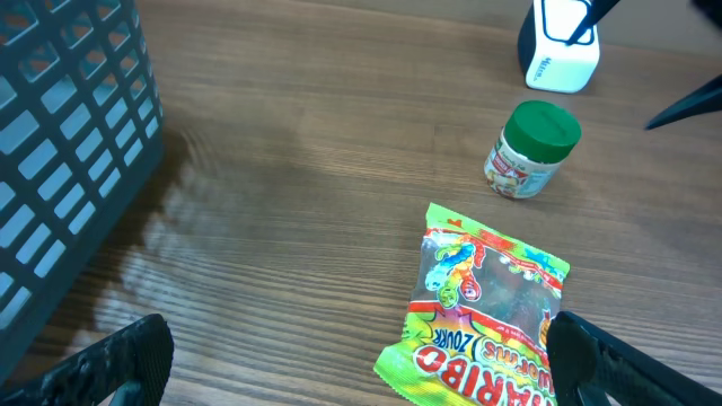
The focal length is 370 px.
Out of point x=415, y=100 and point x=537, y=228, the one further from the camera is point x=415, y=100.
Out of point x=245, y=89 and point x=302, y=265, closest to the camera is point x=302, y=265.
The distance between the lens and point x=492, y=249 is 315mm.
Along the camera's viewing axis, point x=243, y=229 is 342mm out.
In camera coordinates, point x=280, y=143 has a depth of 412mm.
